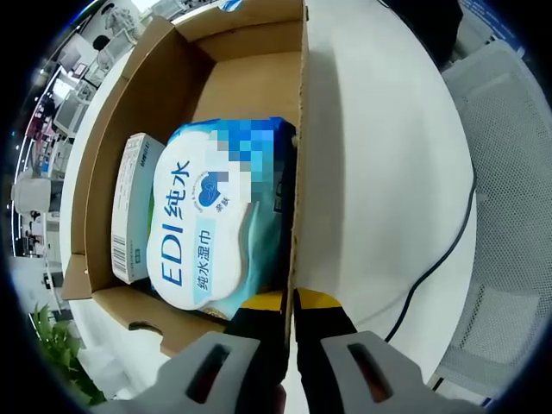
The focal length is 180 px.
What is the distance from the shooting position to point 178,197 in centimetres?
9.0

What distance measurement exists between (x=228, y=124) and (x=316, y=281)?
12.9cm

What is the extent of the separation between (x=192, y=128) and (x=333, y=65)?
0.164m

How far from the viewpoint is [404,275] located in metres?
0.124

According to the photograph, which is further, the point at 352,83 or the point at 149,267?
the point at 352,83

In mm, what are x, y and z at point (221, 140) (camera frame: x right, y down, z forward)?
(-36, -39, 91)

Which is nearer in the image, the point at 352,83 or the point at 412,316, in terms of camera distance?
the point at 412,316

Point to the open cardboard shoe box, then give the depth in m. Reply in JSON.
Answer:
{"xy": [250, 83], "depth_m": 0.159}

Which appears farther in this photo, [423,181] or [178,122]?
[178,122]

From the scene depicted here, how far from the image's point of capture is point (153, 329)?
2.74 inches

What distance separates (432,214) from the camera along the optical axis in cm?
12.5

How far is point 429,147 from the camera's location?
13.0 centimetres

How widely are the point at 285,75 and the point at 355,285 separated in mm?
211

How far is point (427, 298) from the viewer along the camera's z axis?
11.7 cm

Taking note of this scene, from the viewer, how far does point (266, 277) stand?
0.101 metres

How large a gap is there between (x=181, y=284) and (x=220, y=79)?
0.215 meters

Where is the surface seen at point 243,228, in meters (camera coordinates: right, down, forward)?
(-0.021, 0.009, 0.086)

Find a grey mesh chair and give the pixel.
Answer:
[509, 173]

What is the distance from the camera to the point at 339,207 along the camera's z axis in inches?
5.44

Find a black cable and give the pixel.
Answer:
(442, 265)

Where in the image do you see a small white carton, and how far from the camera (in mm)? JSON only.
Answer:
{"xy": [131, 207], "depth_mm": 96}
